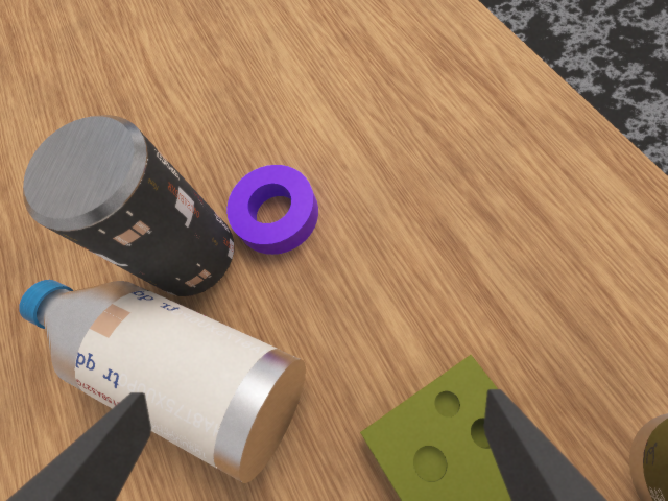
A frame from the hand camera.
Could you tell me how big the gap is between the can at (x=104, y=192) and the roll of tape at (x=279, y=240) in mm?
4 mm
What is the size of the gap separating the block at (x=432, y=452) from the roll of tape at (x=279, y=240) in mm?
127 mm
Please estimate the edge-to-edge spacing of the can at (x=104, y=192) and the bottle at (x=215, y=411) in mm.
5 mm
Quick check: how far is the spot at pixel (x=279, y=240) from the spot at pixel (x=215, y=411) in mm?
121 mm
